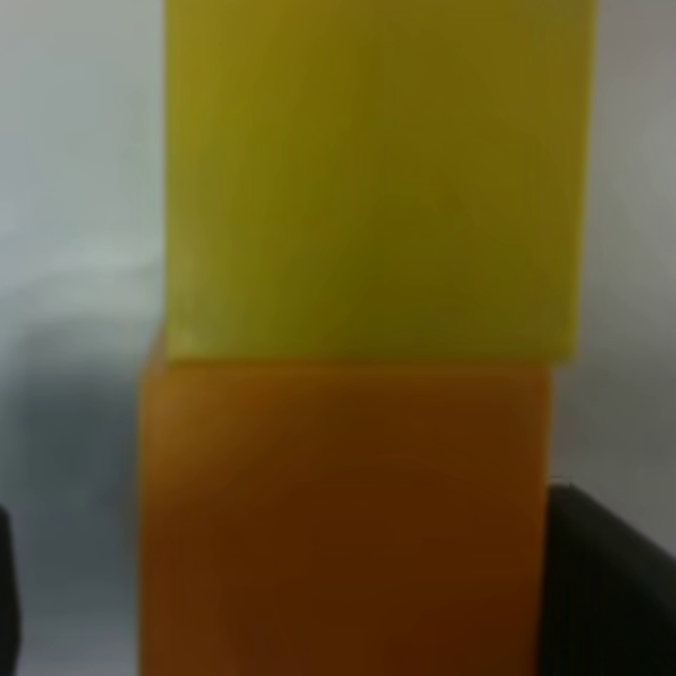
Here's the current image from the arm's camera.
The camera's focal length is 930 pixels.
When handing tools across in bottom-to-top image order, which of the yellow block near column 375, row 150 or the scattered orange block near column 342, row 514 passes over last?
the yellow block
If y coordinates were measured upward from the bottom edge of the photo, which of the scattered orange block near column 342, row 514 or the yellow block near column 375, row 150 would have the larger y?
the yellow block
